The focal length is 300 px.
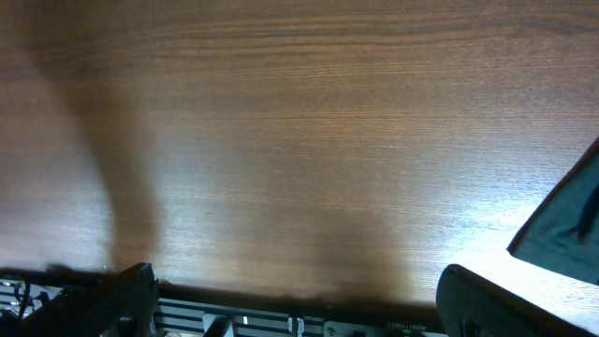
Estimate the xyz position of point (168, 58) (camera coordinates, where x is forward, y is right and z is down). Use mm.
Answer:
(360, -154, -130)

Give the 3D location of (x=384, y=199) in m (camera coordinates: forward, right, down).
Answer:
(0.348, 0.100, 0.037)

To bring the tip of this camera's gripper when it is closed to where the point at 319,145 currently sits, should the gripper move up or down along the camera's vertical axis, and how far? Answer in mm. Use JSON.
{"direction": "up", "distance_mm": 60}

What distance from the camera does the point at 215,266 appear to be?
428 millimetres

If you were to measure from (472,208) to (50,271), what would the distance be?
65.0cm

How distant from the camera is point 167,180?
1.336 feet

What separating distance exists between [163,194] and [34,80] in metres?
0.24

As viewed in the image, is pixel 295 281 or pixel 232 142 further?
pixel 295 281

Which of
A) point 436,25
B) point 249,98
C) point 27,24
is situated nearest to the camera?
point 436,25

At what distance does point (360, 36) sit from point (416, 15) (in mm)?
56

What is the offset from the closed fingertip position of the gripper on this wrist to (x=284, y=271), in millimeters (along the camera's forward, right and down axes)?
(310, -15, 103)

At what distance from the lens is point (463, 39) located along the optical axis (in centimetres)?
28.8

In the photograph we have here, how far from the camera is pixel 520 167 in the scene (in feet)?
1.01

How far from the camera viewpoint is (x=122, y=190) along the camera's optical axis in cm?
42.9

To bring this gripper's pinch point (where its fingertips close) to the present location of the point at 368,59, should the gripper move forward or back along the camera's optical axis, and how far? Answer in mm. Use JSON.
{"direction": "forward", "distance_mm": 217}

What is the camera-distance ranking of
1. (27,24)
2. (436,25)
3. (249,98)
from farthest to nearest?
(27,24) > (249,98) > (436,25)

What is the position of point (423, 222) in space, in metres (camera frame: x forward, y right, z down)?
(0.345, 0.144, 0.062)

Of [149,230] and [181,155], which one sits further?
[149,230]

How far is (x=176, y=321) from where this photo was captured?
0.46m

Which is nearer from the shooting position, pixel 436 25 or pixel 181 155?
pixel 436 25

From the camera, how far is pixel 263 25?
12.83 inches

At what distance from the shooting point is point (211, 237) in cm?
41.6

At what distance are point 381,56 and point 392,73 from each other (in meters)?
0.02

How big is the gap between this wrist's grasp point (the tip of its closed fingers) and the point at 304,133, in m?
0.26

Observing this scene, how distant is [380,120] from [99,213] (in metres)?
0.42

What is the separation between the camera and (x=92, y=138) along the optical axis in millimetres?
416

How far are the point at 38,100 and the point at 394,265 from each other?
526 millimetres
